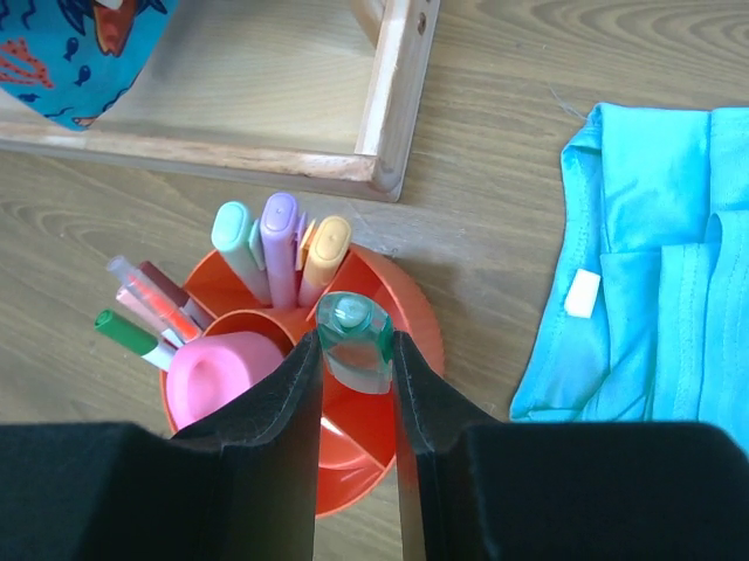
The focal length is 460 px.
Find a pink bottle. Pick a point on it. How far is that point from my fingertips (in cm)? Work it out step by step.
Where the fingertips would meet: pixel (358, 343), depth ≈ 14.9 cm
Pink bottle: pixel (214, 368), depth ≈ 17.4 cm
Forward = object depth − fingertip depth = 17.4 − 14.9 = 2.5 cm
Right of the fingertips ≈ -5.6 cm
Down from the fingertips ≈ 1.3 cm
Total distance = √(forward² + right² + down²) = √(2.5² + (-5.6)² + 1.3²) = 6.3 cm
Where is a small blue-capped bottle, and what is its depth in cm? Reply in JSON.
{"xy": [355, 327], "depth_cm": 14.0}
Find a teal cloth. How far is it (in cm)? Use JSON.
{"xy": [657, 178], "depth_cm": 24.5}
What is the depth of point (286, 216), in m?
0.195
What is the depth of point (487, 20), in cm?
30.1
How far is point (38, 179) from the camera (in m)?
0.439
